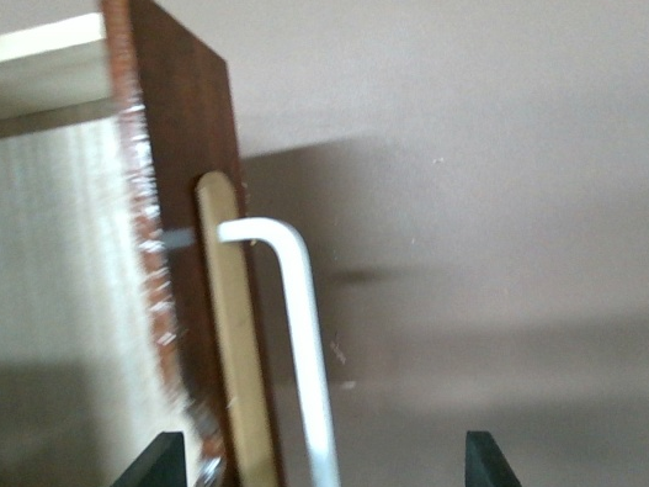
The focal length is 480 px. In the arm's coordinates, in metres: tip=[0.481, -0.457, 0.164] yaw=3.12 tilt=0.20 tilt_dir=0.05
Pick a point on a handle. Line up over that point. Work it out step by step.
Handle: pixel (309, 366)
Going straight down, the gripper lands at: (330, 434)
Offset right in the image ≈ -0.008 m
Offset up in the image ≈ 0.024 m
Image right, in the arm's axes = (cos(yaw), sin(yaw)) = (cos(3.12), sin(3.12)) = (-1.000, 0.022)
Image up, in the arm's axes = (-sin(yaw), cos(yaw)) = (-0.022, -1.000)
Move = offset right × image right + offset up × image up = -0.008 × (-1.000, 0.022) + 0.024 × (-0.022, -1.000) = (0.007, -0.024) m
Goal = tip + move = (0.481, -0.457) + (0.007, -0.024) = (0.488, -0.481) m
Length of the move = √(0.007² + (-0.024)²) = 0.025 m
Lined up already (within 0.02 m)? 0.025 ≥ 0.02, so no
